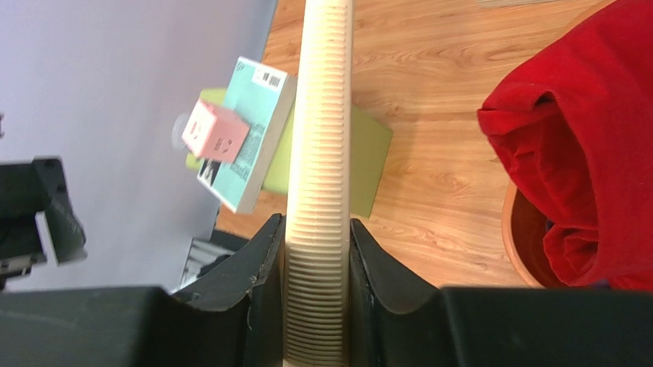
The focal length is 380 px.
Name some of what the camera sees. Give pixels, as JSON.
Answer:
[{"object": "hanger", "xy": [325, 106]}]

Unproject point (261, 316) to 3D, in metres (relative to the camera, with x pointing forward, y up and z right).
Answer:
(0.077, -0.027, -0.013)

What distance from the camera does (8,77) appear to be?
0.640 metres

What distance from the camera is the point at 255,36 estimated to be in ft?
3.245

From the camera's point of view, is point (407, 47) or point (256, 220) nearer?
point (407, 47)

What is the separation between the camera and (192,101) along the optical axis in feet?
2.907

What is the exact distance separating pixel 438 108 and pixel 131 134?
2.019 feet

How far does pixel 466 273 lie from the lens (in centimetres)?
51.0

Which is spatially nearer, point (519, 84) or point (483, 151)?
point (519, 84)

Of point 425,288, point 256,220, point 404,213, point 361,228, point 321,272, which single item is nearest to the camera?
point 425,288

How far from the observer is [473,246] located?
513 mm

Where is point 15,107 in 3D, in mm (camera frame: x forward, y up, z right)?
(650, 132, -539)

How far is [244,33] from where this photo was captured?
97.0cm

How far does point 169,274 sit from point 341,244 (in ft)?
2.917

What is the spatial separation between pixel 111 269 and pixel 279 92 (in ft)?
1.908

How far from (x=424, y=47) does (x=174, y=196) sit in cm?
62.1

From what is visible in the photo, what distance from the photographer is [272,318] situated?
9.3 cm

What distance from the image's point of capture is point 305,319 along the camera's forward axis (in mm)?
103
